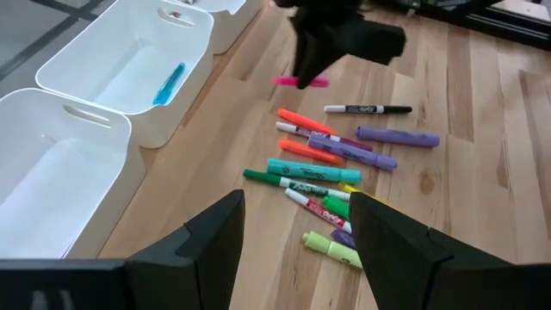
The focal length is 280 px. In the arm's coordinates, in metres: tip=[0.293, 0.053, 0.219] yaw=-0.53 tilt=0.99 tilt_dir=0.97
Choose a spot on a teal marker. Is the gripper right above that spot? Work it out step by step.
Teal marker: at (286, 168)
Where the gripper would land: (266, 301)
Gap right in the picture ≈ 0.020 m
Gap up in the picture ≈ 0.147 m
Picture right, in the arm's axes = (cos(yaw), sin(yaw)) = (cos(-0.53), sin(-0.53)) = (0.863, -0.506)
Picture up, in the arm's axes = (-sin(yaw), cos(yaw)) = (0.506, 0.863)
Move = gap right · picture right + gap up · picture up = 0.020 · (0.863, -0.506) + 0.147 · (0.506, 0.863) = (0.092, 0.117) m
Goal = tip + move = (0.293, 0.053) + (0.092, 0.117) = (0.385, 0.170) m
Distance to move = √(0.092² + 0.117²) = 0.149 m
Lined up (within 0.02 m)? 0.149 ≥ 0.02, so no
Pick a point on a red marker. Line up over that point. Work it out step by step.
Red marker: at (331, 218)
Where the gripper would land: (266, 301)
Gap right in the picture ≈ 0.074 m
Gap up in the picture ≈ 0.087 m
Picture right, in the arm's axes = (cos(yaw), sin(yaw)) = (cos(-0.53), sin(-0.53)) = (0.863, -0.506)
Picture up, in the arm's axes = (-sin(yaw), cos(yaw)) = (0.506, 0.863)
Move = gap right · picture right + gap up · picture up = 0.074 · (0.863, -0.506) + 0.087 · (0.506, 0.863) = (0.108, 0.038) m
Goal = tip + move = (0.293, 0.053) + (0.108, 0.038) = (0.401, 0.091) m
Distance to move = √(0.108² + 0.038²) = 0.114 m
Lined up already (within 0.02 m)? 0.114 ≥ 0.02, so no
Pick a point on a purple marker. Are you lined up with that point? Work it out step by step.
Purple marker: at (419, 139)
Where the gripper would land: (266, 301)
Gap right in the picture ≈ 0.210 m
Gap up in the picture ≈ 0.204 m
Picture right, in the arm's axes = (cos(yaw), sin(yaw)) = (cos(-0.53), sin(-0.53)) = (0.863, -0.506)
Picture up, in the arm's axes = (-sin(yaw), cos(yaw)) = (0.506, 0.863)
Move = gap right · picture right + gap up · picture up = 0.210 · (0.863, -0.506) + 0.204 · (0.506, 0.863) = (0.284, 0.070) m
Goal = tip + move = (0.293, 0.053) + (0.284, 0.070) = (0.577, 0.123) m
Distance to move = √(0.284² + 0.070²) = 0.292 m
Lined up (within 0.02 m)? 0.292 ≥ 0.02, so no
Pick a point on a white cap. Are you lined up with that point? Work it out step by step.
White cap: at (330, 108)
Where the gripper would land: (266, 301)
Gap right in the picture ≈ 0.088 m
Gap up in the picture ≈ 0.259 m
Picture right, in the arm's axes = (cos(yaw), sin(yaw)) = (cos(-0.53), sin(-0.53)) = (0.863, -0.506)
Picture up, in the arm's axes = (-sin(yaw), cos(yaw)) = (0.506, 0.863)
Move = gap right · picture right + gap up · picture up = 0.088 · (0.863, -0.506) + 0.259 · (0.506, 0.863) = (0.207, 0.179) m
Goal = tip + move = (0.293, 0.053) + (0.207, 0.179) = (0.500, 0.232) m
Distance to move = √(0.207² + 0.179²) = 0.274 m
Lined up (within 0.02 m)? 0.274 ≥ 0.02, so no
